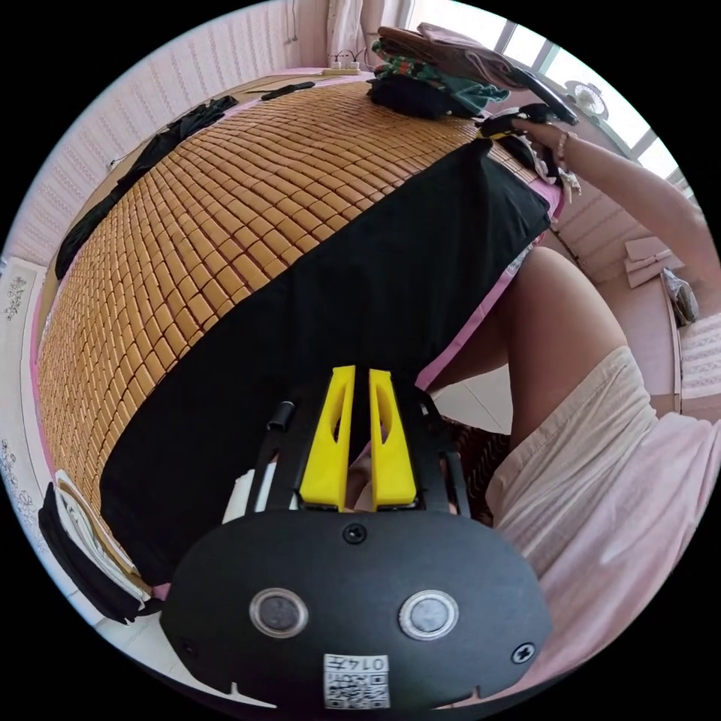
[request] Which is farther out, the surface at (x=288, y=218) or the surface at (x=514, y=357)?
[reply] The surface at (x=514, y=357) lies farther out.
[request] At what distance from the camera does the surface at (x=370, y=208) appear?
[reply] 28.5 cm, roughly.
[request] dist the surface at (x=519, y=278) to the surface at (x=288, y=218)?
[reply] About 43.9 cm.
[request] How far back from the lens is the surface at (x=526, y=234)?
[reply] 31.6 cm from the camera.
